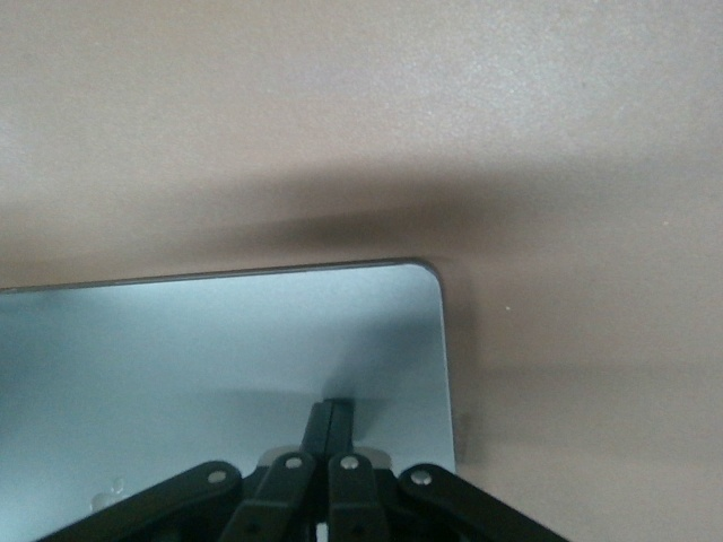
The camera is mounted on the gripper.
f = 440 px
Q1. Where along the depth axis is the point near (226, 361), counting from the camera? Answer in centimetres.
A1. around 16.8 centimetres

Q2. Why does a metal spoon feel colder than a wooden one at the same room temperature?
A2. Metal conducts heat away from your hand faster than wood does.

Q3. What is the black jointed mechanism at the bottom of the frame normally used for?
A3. It's a gripper, used for grasping and holding objects.

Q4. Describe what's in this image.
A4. A black gripper is over the rounded corner of a flat, smooth blue-grey object lying on a plain beige-brown surface.

